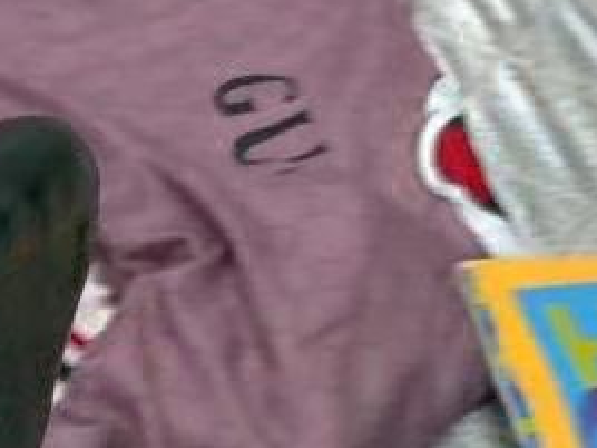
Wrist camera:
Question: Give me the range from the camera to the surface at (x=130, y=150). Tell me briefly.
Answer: About 16.5in.

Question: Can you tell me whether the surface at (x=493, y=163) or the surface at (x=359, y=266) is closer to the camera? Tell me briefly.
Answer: Should be the surface at (x=359, y=266).

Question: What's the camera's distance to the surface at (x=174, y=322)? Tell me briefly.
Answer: About 12.0in.

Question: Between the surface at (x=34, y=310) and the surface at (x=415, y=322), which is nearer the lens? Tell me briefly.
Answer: The surface at (x=34, y=310), I think.

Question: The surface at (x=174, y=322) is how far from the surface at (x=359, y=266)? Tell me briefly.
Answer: Just about 2.7in.

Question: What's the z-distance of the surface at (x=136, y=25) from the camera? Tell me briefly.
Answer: Depth: 20.0in.

